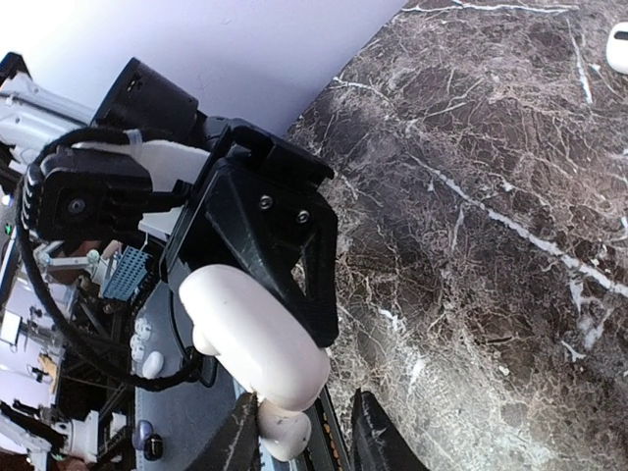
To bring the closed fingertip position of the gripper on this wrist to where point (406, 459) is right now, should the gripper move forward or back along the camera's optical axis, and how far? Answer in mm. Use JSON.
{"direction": "back", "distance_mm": 36}

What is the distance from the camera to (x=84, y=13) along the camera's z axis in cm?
36.1

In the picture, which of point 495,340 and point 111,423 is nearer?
point 495,340

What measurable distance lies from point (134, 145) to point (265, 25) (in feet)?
1.422

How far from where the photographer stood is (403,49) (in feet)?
1.266

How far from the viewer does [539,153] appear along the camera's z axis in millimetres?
206

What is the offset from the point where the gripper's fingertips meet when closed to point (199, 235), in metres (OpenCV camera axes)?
(-0.050, -0.053, 0.060)

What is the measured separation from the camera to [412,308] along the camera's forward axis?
24.4 centimetres

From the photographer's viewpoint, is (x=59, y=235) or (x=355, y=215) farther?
(x=355, y=215)

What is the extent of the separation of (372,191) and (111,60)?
17.79 inches

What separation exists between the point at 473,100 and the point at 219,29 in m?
0.389

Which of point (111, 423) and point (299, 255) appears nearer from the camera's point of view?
point (299, 255)

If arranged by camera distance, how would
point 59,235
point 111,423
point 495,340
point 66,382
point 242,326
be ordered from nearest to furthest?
1. point 242,326
2. point 59,235
3. point 495,340
4. point 111,423
5. point 66,382

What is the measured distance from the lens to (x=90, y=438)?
65.1cm

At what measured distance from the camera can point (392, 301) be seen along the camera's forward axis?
0.261 m

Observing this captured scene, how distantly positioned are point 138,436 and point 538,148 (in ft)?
2.174

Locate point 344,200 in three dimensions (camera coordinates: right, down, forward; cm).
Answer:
(4.3, -3.8, 35.6)

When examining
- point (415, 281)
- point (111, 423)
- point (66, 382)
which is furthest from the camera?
point (66, 382)

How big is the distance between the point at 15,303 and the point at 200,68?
3560 mm

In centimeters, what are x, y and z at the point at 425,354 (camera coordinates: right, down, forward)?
(8.6, 8.5, 22.0)

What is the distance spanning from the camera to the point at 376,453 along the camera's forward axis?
0.064 metres

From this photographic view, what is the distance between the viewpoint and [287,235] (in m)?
0.159

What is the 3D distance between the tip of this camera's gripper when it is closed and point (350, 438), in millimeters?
179

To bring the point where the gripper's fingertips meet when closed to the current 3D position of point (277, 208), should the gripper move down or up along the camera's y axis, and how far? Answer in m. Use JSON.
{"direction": "up", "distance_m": 0.064}

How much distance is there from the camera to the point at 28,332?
228.3cm

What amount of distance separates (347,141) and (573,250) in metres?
0.285

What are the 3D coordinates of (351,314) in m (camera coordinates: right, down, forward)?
(0.041, 0.068, 0.288)
